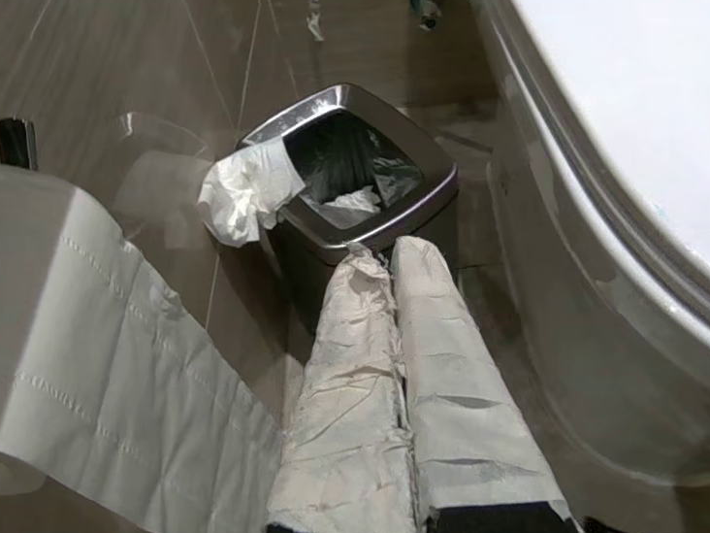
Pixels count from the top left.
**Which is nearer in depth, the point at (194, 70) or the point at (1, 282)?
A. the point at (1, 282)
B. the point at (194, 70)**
A.

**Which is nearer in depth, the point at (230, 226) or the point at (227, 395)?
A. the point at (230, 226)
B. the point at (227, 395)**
B.

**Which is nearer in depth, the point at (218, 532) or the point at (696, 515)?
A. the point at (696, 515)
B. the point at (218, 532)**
B.

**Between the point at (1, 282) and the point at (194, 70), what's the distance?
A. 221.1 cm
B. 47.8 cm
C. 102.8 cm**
B.

